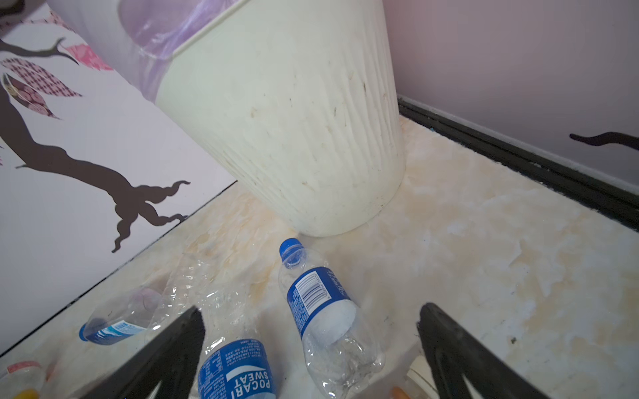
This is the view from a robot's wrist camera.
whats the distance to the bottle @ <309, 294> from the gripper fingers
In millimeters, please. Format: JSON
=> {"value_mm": 125}
